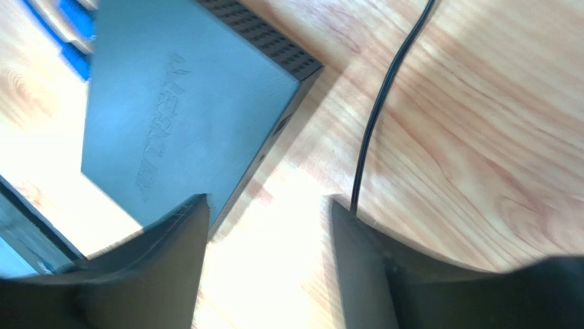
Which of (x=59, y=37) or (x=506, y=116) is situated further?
(x=59, y=37)

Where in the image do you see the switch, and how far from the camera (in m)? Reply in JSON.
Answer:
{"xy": [180, 106], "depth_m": 0.159}

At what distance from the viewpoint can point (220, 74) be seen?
14.0 centimetres

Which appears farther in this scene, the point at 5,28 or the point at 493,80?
the point at 5,28

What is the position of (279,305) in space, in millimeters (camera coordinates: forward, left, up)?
(246, 9, -99)

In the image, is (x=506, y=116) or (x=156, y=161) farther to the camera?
(x=156, y=161)

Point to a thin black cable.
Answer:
(386, 85)

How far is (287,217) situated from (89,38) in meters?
0.143

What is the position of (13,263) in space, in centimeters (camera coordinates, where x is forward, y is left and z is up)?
(49.5, 42.0, -15.0)

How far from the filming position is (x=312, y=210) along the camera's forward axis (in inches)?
7.41

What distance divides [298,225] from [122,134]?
11.2 cm

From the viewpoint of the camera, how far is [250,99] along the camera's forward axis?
14.0 centimetres

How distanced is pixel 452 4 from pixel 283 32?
0.209 feet

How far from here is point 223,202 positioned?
0.584 feet

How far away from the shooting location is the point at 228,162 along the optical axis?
163 millimetres

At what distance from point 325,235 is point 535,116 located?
110 millimetres

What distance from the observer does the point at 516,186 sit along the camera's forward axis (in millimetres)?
137

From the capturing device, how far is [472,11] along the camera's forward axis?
11.6 cm

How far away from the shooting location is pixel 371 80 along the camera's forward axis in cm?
14.1
